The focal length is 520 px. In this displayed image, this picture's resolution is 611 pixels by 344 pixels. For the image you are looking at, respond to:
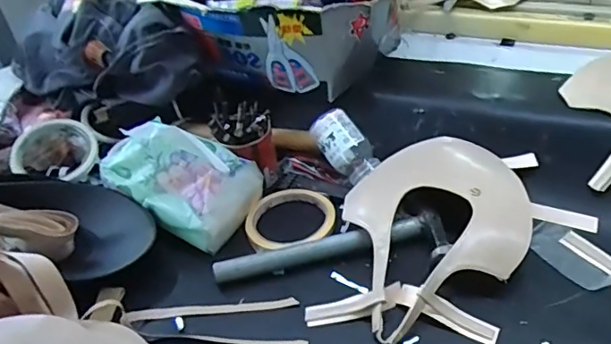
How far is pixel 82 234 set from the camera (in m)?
0.56

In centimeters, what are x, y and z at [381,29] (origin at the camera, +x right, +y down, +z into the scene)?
(9.3, -17.3, 63.2)

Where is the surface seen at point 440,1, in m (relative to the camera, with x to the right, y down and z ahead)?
(0.194, -0.245, 0.739)

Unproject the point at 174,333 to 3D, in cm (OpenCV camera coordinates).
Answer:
(-11.5, 14.3, 46.9)

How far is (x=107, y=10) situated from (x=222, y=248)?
35.9cm

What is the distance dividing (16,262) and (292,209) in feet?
0.87

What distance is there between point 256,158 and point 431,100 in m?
0.22

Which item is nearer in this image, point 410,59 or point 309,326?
point 309,326

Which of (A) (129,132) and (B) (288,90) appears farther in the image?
(B) (288,90)

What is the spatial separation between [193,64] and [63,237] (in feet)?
0.78

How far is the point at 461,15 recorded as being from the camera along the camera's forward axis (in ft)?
2.32

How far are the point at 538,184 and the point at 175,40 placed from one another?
0.43 metres

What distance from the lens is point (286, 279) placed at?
50.2cm

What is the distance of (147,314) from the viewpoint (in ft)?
1.61

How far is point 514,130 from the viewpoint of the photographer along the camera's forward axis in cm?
55.4

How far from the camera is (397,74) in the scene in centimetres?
65.9

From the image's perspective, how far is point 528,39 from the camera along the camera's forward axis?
0.68 m

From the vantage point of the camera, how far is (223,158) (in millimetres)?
528

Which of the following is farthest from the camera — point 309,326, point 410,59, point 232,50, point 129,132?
point 410,59

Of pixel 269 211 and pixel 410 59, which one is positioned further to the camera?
pixel 410 59

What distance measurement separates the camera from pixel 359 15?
57.8cm

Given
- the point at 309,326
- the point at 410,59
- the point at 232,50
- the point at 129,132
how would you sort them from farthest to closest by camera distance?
the point at 410,59 > the point at 232,50 > the point at 129,132 > the point at 309,326

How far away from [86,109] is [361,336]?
1.532ft
